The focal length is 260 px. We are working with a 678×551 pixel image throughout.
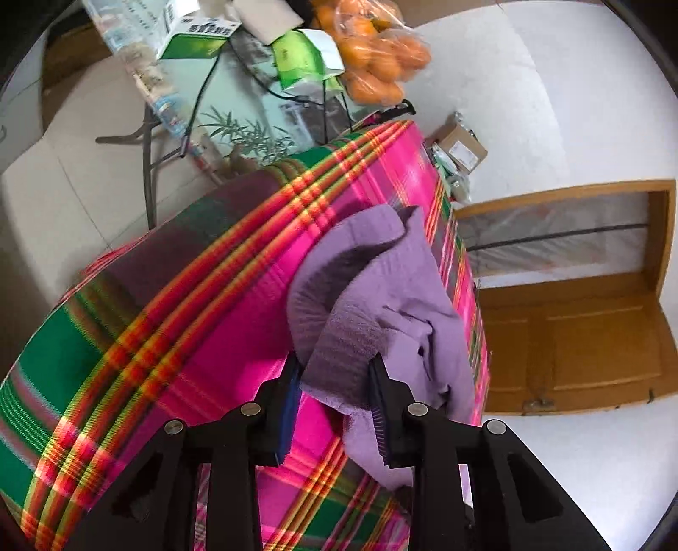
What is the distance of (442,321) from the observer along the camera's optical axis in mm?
223

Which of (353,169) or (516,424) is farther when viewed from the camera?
(516,424)

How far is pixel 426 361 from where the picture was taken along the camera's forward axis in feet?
0.73

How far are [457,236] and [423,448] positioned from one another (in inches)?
19.00

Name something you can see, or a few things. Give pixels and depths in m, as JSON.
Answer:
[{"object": "plaid-covered counter", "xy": [178, 322], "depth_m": 0.101}]

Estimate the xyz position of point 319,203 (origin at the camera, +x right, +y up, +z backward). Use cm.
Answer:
(-1.3, 6.3, -17.8)

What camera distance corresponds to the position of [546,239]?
52.43 inches

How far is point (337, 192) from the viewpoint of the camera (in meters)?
0.19

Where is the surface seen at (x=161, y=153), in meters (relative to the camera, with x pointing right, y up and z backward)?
(-0.574, 0.451, -0.619)

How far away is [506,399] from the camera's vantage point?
1.08 metres

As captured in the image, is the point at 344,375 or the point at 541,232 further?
the point at 541,232

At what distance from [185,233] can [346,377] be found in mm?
104

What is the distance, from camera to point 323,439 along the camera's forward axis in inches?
6.31

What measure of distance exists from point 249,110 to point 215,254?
0.910 ft

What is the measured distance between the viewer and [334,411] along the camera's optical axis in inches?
6.74

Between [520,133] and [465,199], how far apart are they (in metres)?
0.47

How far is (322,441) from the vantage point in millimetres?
159

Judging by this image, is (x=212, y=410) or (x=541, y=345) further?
(x=541, y=345)
